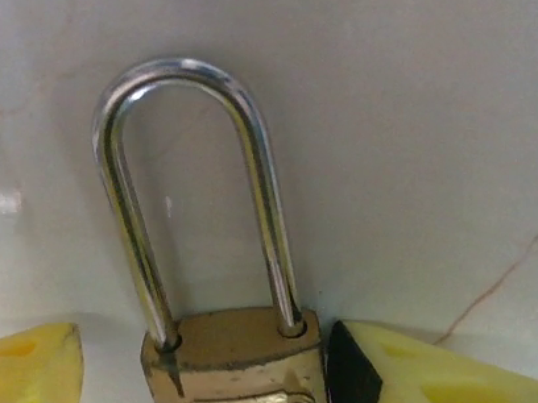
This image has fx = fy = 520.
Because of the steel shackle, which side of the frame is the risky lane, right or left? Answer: Left
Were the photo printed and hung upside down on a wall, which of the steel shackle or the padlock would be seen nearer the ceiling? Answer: The padlock
